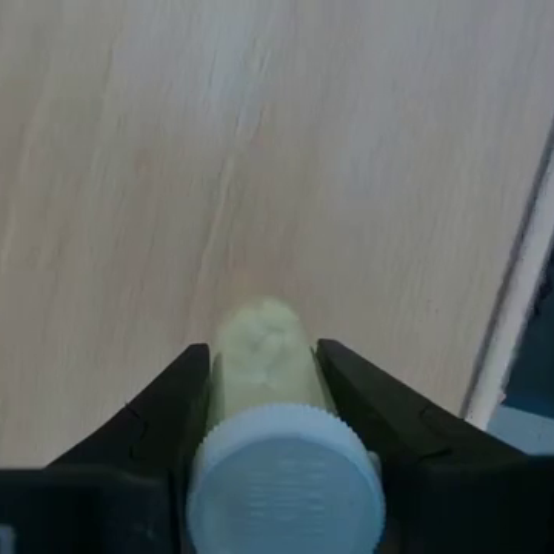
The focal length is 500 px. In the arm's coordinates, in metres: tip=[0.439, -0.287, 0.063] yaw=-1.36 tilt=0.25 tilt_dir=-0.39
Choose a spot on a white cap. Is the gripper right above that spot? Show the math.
White cap: pixel (287, 477)
Spot straight below the gripper: (240, 341)
Gap right in the image ≈ -0.009 m (measured parallel to the ground, though from here the point appears right of the landing spot)
Gap up in the image ≈ 0.002 m
Image right, in the arm's axes = (cos(yaw), sin(yaw)) = (cos(-1.36), sin(-1.36)) = (0.209, -0.978)
Image up, in the arm's axes = (-sin(yaw), cos(yaw)) = (0.978, 0.209)
Move = gap right × image right + gap up × image up = -0.009 × (0.209, -0.978) + 0.002 × (0.978, 0.209) = (0.000, 0.009) m
Goal = tip + move = (0.439, -0.287) + (0.000, 0.009) = (0.439, -0.278) m
Length of the move = √(0.000² + 0.009²) = 0.009 m
Lined up (within 0.02 m)? 0.009 < 0.02, so yes
